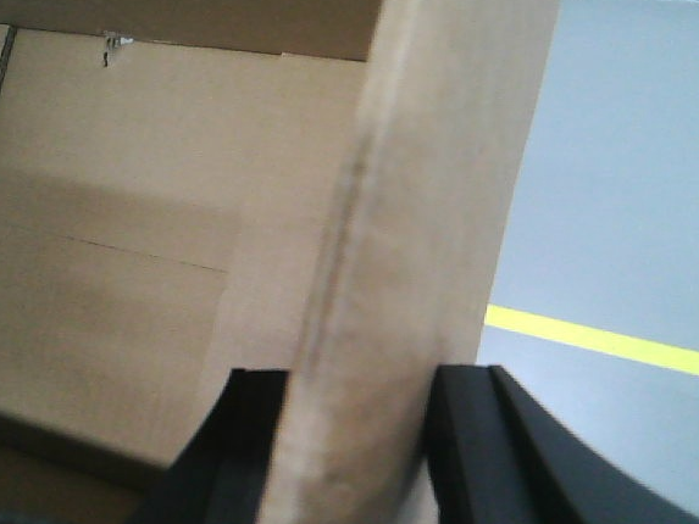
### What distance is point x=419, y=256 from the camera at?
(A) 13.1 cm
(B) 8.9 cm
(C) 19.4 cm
B

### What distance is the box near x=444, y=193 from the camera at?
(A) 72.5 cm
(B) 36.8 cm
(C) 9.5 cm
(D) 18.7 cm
C

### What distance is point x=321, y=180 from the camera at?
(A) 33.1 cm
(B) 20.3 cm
A

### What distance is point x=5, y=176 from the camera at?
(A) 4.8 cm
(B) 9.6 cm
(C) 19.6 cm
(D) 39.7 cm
D

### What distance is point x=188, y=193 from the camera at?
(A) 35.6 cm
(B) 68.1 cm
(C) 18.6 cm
A

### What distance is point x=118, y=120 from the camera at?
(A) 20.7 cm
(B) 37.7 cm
B

